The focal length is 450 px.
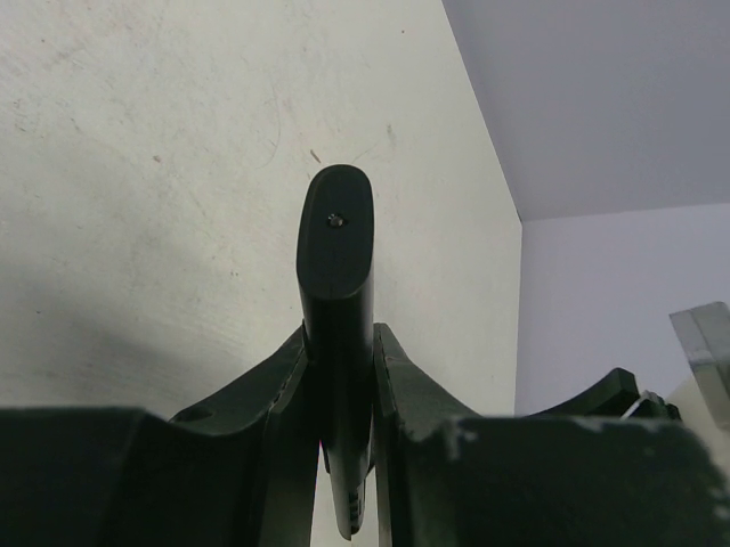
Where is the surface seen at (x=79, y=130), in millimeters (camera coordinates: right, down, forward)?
(-105, -55, 164)

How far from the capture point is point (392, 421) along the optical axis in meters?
0.034

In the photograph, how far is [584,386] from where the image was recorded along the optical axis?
2.717 ft

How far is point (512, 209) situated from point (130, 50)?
2.685ft

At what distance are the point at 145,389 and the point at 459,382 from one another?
1.410 ft

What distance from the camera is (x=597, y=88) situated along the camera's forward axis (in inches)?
26.04

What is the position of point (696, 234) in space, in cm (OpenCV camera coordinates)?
(64.1, -8.6, 85.1)

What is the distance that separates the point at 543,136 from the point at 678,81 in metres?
0.200

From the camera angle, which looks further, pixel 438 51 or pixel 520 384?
pixel 520 384

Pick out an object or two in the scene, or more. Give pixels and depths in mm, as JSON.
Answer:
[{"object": "remote control", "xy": [333, 252], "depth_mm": 81}]

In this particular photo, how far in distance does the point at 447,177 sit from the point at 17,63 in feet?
1.490

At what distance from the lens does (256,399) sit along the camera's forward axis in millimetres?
82

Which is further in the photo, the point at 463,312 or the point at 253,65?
the point at 463,312

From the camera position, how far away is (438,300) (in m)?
0.499

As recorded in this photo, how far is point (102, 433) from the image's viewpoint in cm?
3.3

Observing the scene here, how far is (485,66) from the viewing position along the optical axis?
0.665 m

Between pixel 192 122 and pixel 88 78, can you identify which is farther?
pixel 192 122

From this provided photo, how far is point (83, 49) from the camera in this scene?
6.55 inches
